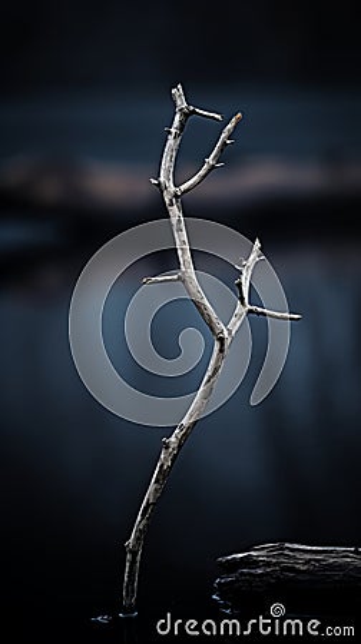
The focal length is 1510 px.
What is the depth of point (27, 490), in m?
2.215
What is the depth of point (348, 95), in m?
2.401
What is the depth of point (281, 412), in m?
2.294
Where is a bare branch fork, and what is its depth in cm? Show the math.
Position in the image: (204, 312)
Opposite edges: (135, 613), (212, 115)
Size in the image = √((212 − 135)² + (613 − 115)²) = 504 px
Actual size ≈ 58.0 cm
Depth = focal length × actual size ÷ size in the image = 1510 × 58.0 ÷ 504 = 173.8 cm
